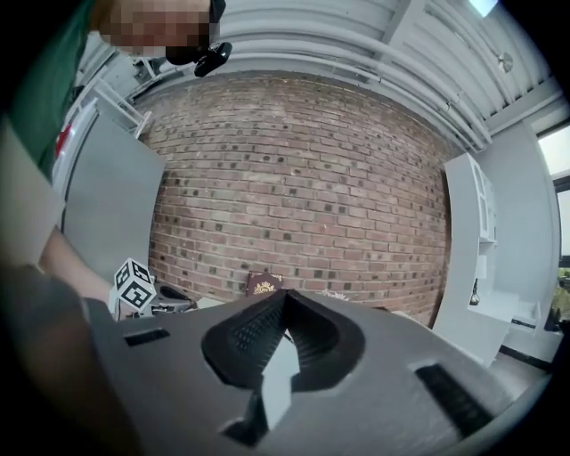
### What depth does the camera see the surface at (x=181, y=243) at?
64.5 cm

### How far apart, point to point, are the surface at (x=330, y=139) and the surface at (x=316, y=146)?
11.6 cm

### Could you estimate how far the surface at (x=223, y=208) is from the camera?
67.0 cm

